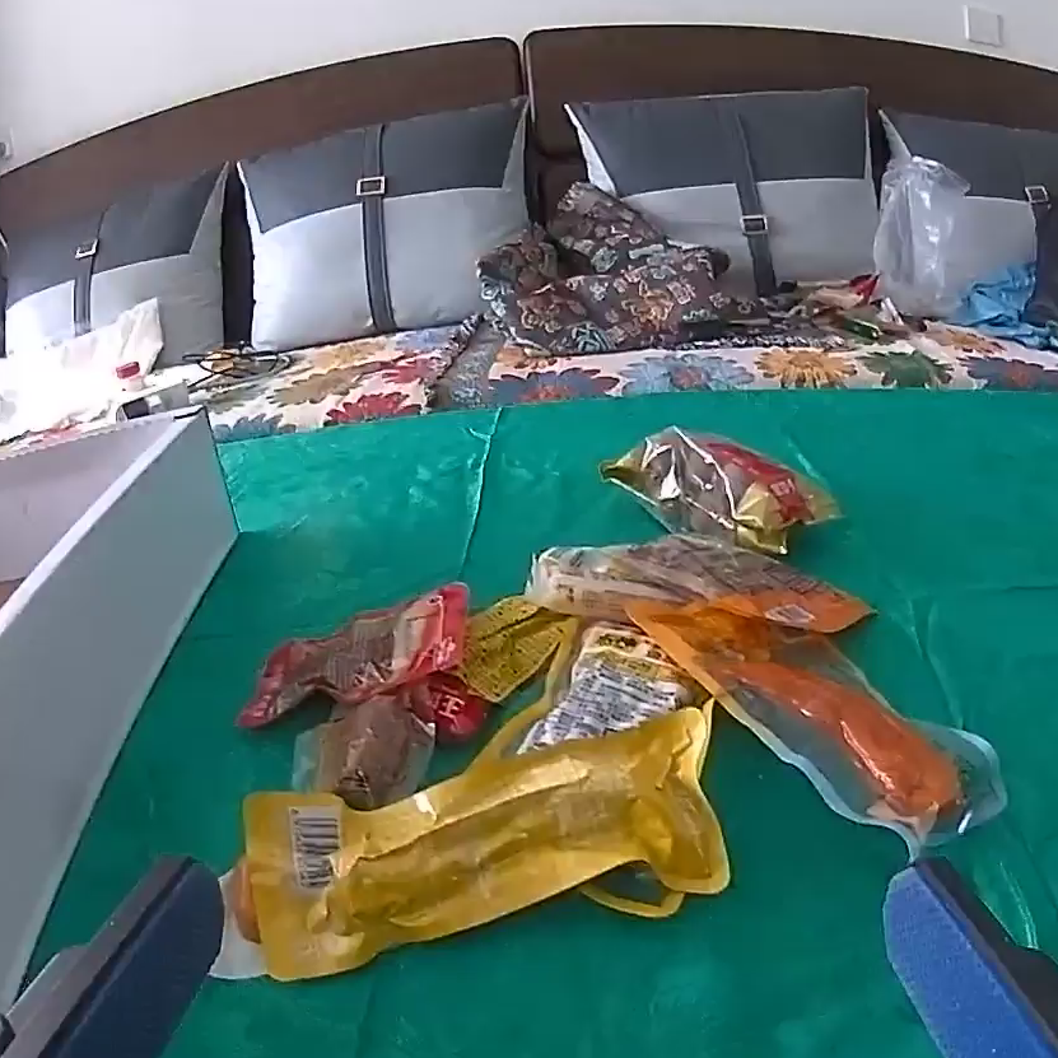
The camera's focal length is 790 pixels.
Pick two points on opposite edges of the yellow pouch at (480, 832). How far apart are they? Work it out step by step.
True span ≈ 5.3 cm
Endpoints: (468, 768), (498, 918)
Span in the image = √((498 − 468)² + (918 − 768)²) = 153 px
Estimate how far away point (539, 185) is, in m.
1.360
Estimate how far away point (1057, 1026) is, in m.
0.064
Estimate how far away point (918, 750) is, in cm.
27.6
